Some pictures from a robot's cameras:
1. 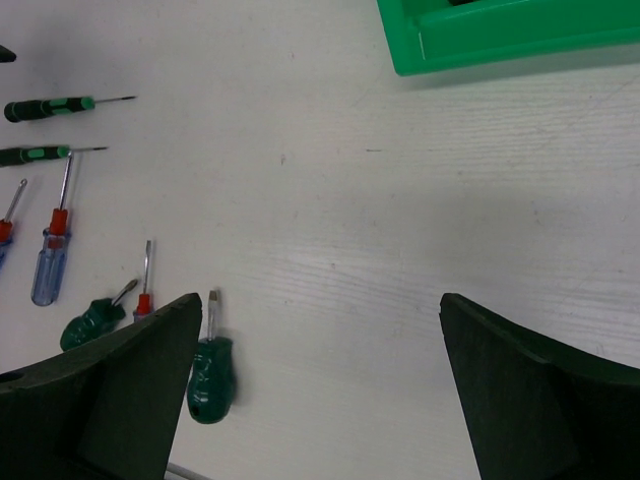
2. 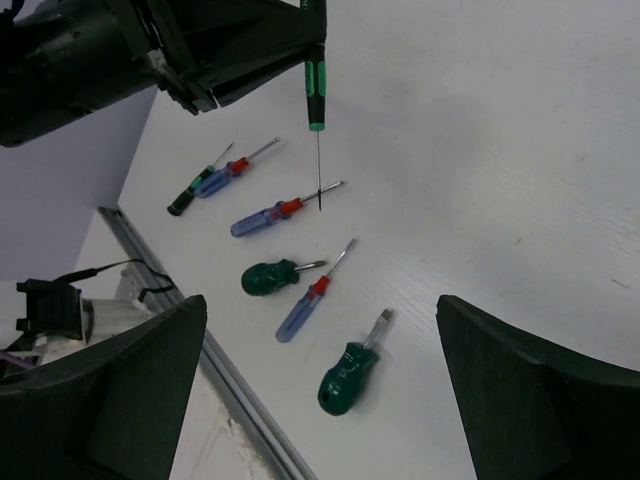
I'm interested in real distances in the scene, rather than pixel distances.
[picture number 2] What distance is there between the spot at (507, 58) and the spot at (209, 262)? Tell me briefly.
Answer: 15.2 inches
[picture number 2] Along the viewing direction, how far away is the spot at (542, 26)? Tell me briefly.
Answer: Depth: 10.9 inches.
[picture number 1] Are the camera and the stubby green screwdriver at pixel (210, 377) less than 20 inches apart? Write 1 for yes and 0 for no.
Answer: 1
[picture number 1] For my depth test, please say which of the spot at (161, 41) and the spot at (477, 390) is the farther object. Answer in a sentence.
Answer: It would be the spot at (161, 41).
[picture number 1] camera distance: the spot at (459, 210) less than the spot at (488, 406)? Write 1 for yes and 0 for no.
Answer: 0
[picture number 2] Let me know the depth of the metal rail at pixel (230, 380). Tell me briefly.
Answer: 17.7 inches.
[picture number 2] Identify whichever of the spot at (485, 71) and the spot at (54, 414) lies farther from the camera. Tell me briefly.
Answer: Farther: the spot at (485, 71)
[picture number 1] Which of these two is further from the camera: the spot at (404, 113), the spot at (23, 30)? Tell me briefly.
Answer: Probably the spot at (23, 30).
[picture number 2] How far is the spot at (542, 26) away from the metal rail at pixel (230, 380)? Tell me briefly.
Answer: About 17.4 inches.
